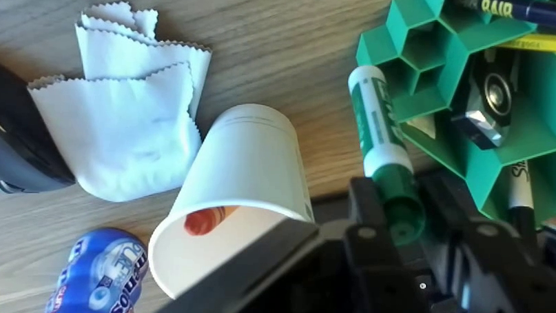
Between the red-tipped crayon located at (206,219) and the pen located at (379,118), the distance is 9.5 cm.
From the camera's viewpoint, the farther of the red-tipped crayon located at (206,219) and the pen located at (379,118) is the red-tipped crayon.
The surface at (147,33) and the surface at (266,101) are 7.9 cm apart.
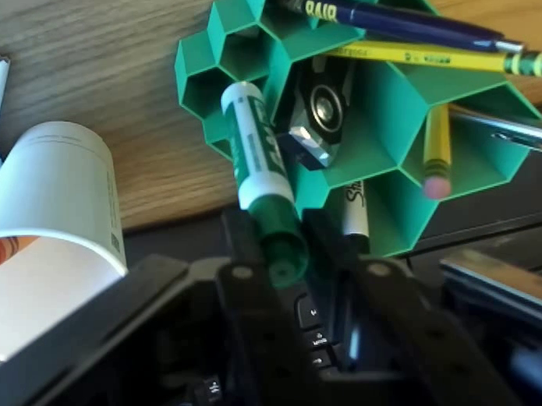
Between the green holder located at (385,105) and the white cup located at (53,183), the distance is 14.8 cm.
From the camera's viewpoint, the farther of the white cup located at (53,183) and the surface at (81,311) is the white cup located at (53,183).
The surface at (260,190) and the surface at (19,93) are 17.8 cm apart.
